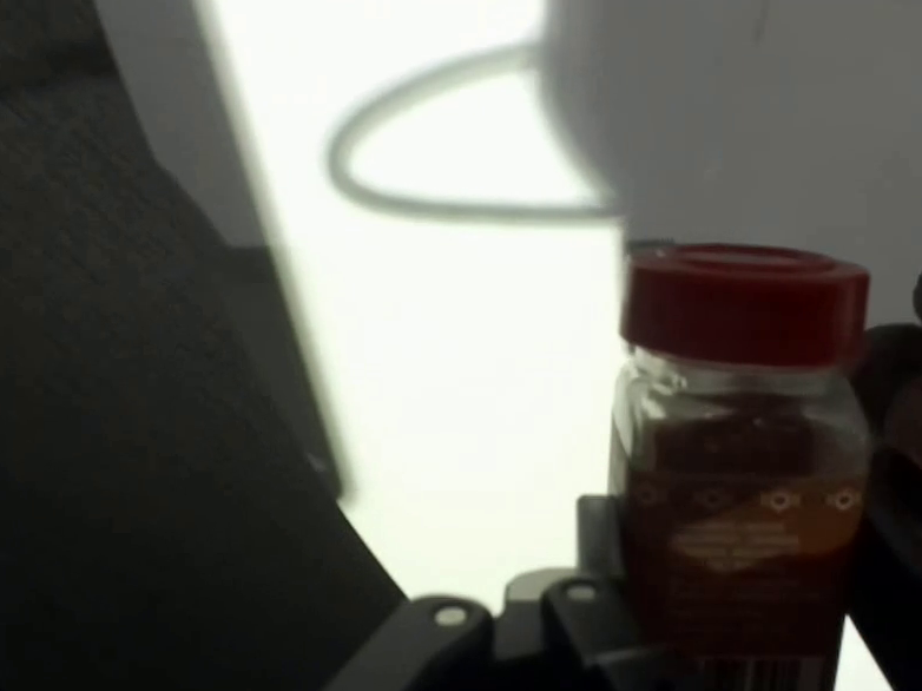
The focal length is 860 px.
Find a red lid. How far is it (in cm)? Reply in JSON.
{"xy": [742, 304], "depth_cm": 13.9}
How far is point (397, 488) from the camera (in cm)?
29.7
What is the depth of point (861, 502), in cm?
14.9
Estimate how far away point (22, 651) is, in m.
1.71
